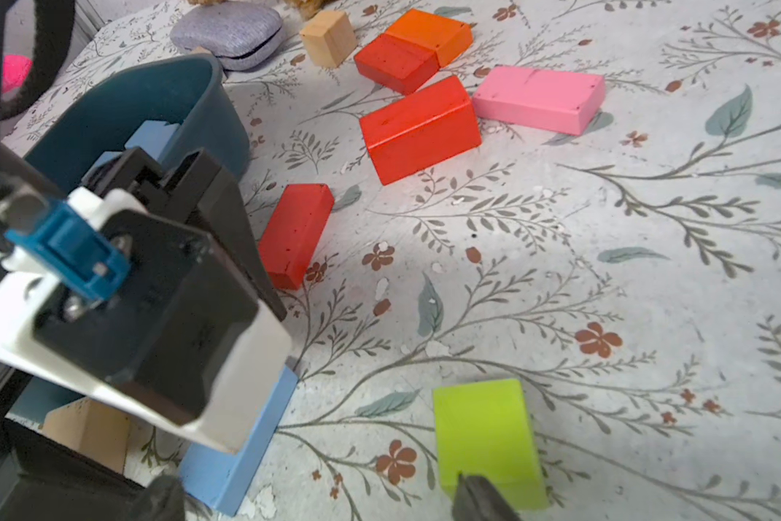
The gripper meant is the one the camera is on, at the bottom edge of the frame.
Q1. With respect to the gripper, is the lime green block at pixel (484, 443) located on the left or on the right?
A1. right

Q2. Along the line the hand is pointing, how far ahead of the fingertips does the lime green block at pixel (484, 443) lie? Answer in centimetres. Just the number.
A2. 4.7

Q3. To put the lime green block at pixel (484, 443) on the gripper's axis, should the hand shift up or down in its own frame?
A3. down

